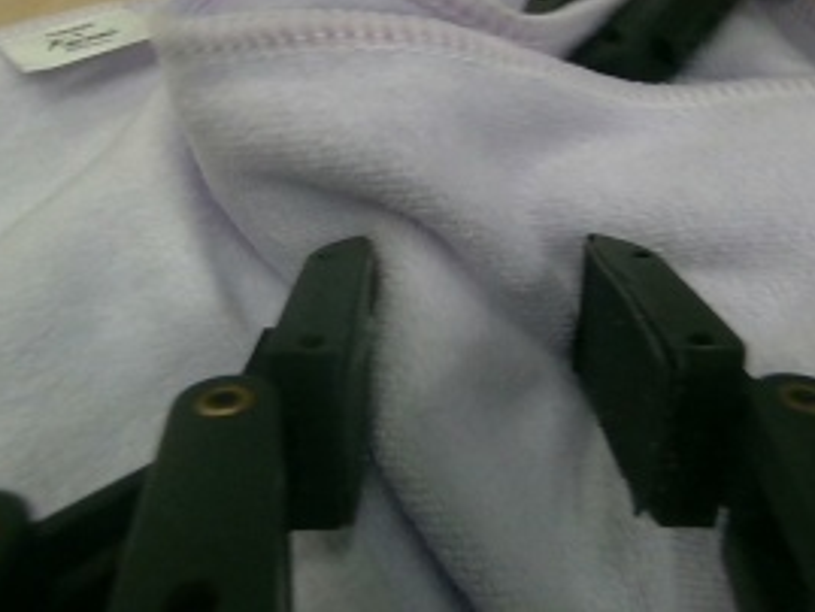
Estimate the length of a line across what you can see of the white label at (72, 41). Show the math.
Physical size ≈ 2.8 cm
Opposite edges: (11, 59), (139, 22)
Apparent size = √((139 - 11)² + (59 - 22)²) = 133 px
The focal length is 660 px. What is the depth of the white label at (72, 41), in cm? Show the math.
Depth = focal length · physical size / apparent size = 660 · 2.8 / 133 = 13.9 cm
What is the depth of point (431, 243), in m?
0.10
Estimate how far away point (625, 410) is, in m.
0.08
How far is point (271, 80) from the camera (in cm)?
9.8
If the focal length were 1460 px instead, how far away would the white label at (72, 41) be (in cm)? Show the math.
Depth = focal length · physical size / apparent size = 1460 · 2.8 / 133 = 30.7 cm
